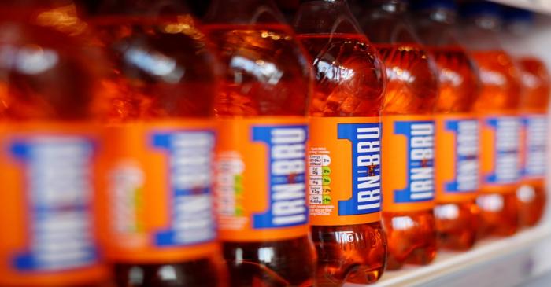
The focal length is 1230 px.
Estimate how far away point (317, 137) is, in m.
0.87
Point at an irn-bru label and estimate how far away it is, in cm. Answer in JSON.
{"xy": [159, 191], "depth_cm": 73.5}
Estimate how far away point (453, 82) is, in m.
1.04
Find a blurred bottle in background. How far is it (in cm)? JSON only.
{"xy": [530, 119], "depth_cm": 116.8}
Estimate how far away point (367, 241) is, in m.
0.89
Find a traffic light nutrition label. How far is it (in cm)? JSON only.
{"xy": [319, 182], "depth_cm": 87.1}
